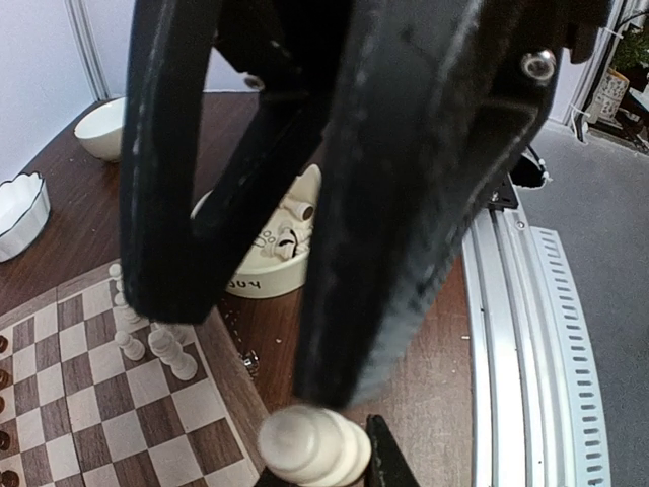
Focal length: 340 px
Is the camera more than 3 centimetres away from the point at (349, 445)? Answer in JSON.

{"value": true}

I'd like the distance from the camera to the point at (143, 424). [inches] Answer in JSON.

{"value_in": 7.3}

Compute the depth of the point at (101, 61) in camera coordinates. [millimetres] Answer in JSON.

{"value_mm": 563}

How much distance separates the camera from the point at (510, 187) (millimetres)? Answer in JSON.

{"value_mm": 381}

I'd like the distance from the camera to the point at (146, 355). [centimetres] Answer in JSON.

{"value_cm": 21.8}

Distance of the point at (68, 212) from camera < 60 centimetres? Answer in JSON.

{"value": true}

